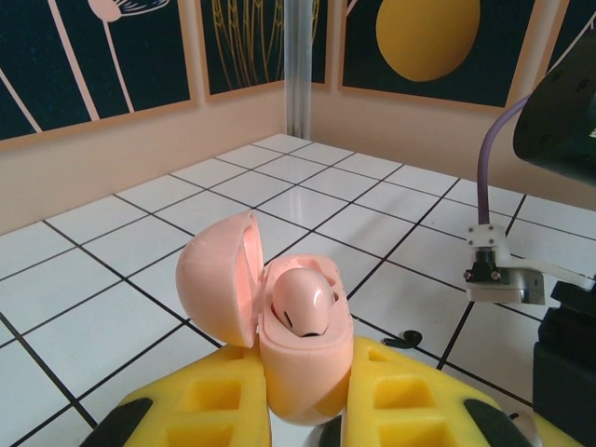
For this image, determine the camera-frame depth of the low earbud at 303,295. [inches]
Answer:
2.9 inches.
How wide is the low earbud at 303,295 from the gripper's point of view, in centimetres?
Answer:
1.3 centimetres.
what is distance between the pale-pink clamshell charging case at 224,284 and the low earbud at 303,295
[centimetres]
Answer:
1.6 centimetres.
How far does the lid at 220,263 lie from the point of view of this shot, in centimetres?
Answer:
7.3 centimetres.
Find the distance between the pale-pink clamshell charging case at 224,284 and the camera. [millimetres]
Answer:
69 millimetres.
